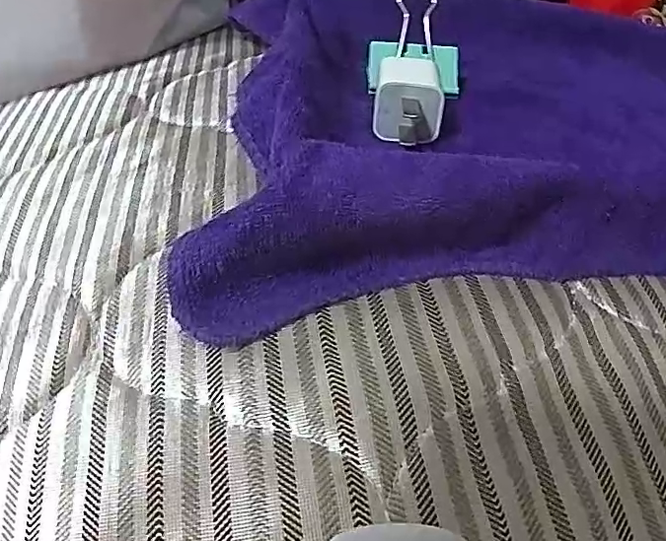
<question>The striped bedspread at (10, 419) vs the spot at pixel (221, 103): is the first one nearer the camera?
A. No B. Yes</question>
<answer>B</answer>
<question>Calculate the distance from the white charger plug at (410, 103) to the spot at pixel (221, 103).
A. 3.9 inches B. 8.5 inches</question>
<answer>A</answer>
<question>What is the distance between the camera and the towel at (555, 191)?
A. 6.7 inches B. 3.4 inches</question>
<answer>A</answer>
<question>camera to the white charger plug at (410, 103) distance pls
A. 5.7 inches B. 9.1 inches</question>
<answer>B</answer>
